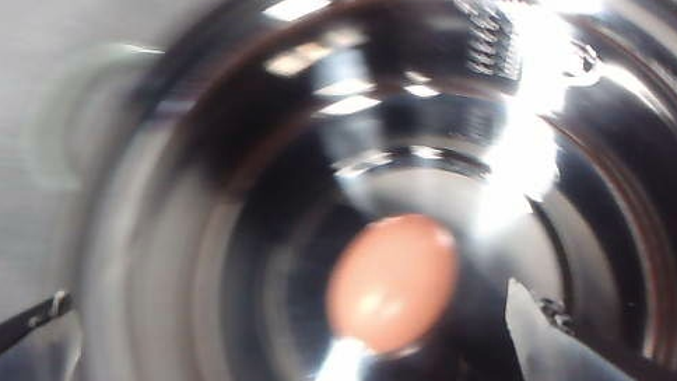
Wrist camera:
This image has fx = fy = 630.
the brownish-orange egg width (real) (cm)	4.4
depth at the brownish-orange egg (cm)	23.5
